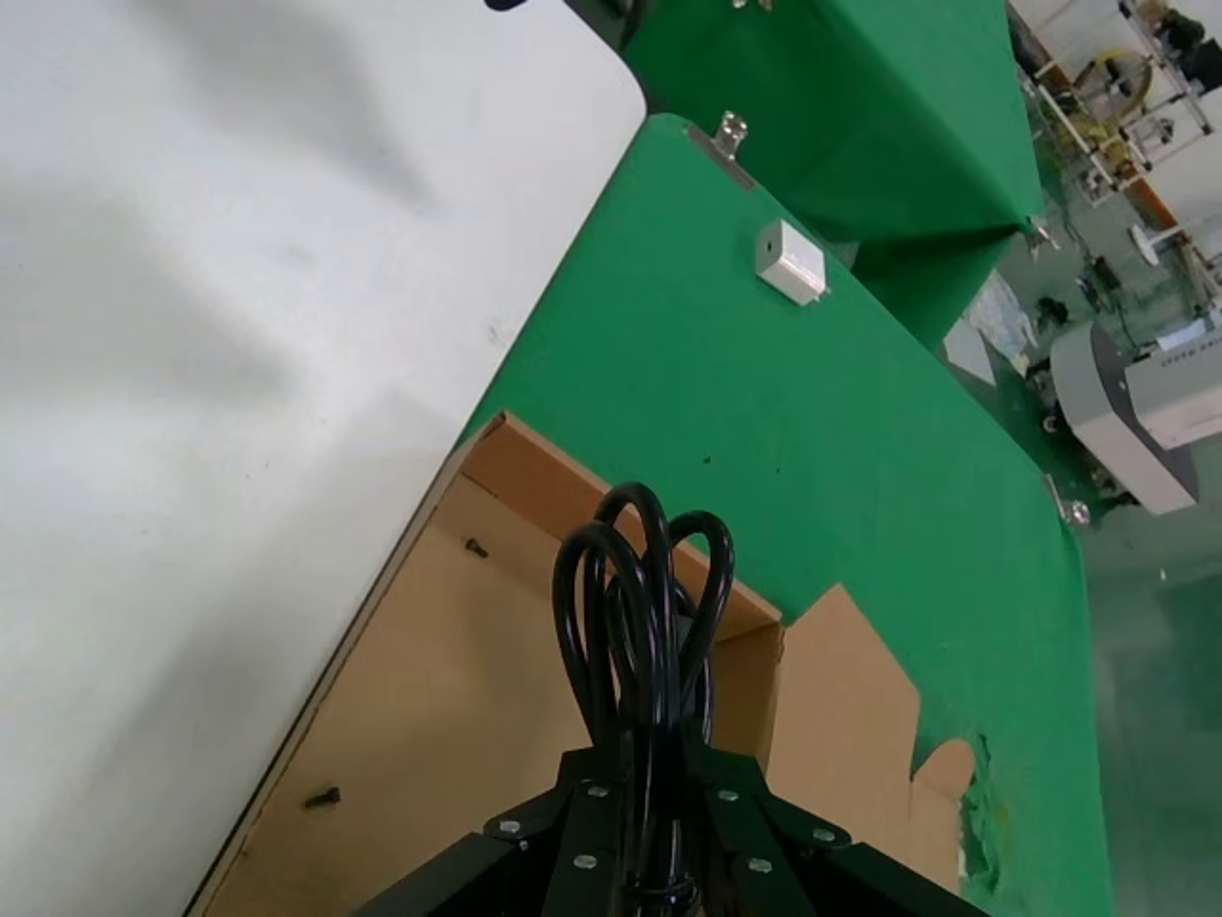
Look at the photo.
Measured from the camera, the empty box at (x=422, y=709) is 29.6 centimeters away.
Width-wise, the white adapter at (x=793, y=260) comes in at 6.8 centimeters.
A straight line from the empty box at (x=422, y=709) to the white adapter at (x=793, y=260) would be 42.8 centimeters long.
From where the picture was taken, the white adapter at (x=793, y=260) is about 57.0 centimeters away.
